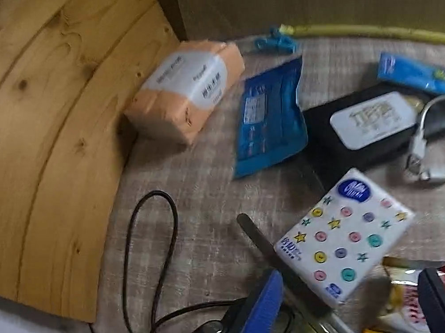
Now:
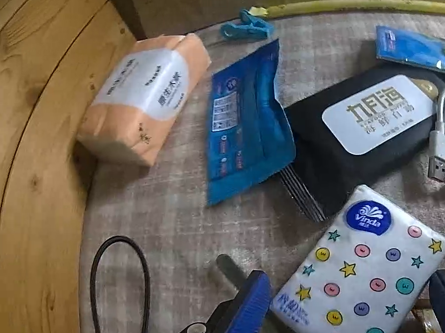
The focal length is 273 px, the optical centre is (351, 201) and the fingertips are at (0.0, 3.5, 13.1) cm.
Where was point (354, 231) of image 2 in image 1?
[342, 198]
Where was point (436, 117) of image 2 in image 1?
[418, 125]
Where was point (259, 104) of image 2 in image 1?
[283, 106]
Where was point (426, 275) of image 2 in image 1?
[392, 236]
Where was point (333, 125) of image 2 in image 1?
[337, 127]
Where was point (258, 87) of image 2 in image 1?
[283, 92]
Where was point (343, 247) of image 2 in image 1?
[332, 208]
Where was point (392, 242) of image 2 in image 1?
[369, 208]
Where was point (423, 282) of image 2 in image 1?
[391, 242]
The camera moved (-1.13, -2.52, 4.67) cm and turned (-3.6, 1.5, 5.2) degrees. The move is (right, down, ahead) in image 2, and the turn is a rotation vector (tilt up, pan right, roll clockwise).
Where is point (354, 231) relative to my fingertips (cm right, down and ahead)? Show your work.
Same point in image 1: (342, 198)
Lens distortion: small
Without the rotation = (342, 198) rotated by (3.6, -1.5, -5.2) degrees = (334, 182)
Parallax in y = 182 − 231 = -49 px
Pixels from centre = 182 − 201 = -19 px
Depth = (focal length × move down − pixels from centre × move ahead) / parallax = (273 × (-2.52) − (-19) × 4.67) / (-49) = (-687.96 − (-88.73)) / (-49) = -599.23 / (-49) = 12.2 cm
Right of the camera = (x − centre x) × depth / focal length = (354 − 351) × 12.2 / 273 = 0.1 cm
Down from the camera = (y − centre y) × depth / focal length = (231 − 201) × 12.2 / 273 = 1.3 cm
Offset = (right, down, depth) − fingertips = (0.1, 1.3, 12.2) − (0.0, 3.5, 13.1) = (0.1, -2.2, -0.9) cm
Between the fingers? no
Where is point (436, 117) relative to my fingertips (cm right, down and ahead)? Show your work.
Same point in image 1: (418, 125)
Lens distortion: too large to triangulate
Depth by eye ≈ 15.8 cm
Right of the camera ≈ 5.3 cm
Down from the camera ≈ -5.3 cm
Offset = (right, down, depth) − fingertips = (5.3, -5.3, 15.8) − (0.0, 3.5, 13.1) = (5.3, -8.8, 2.7) cm
Between the fingers? no
